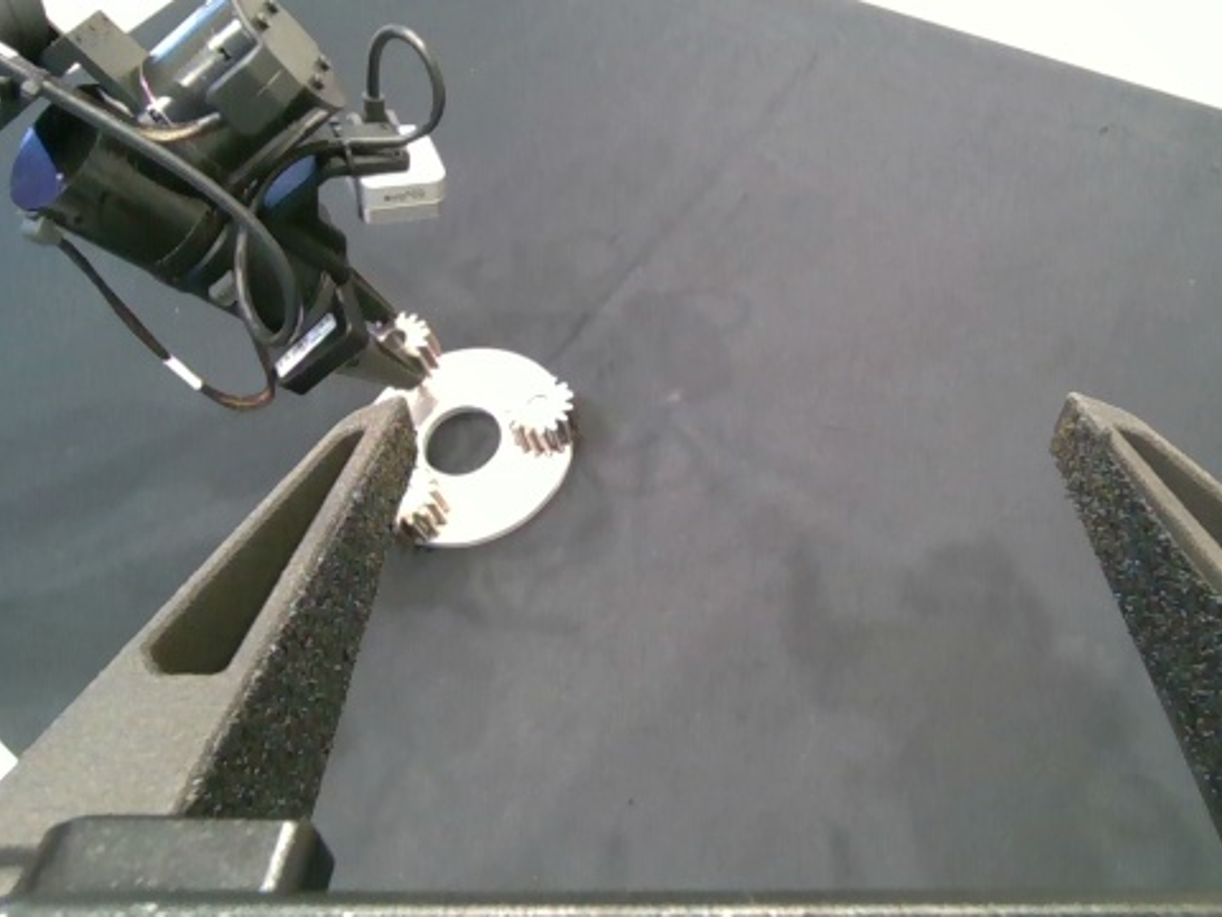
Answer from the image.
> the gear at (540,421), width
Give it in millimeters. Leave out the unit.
37
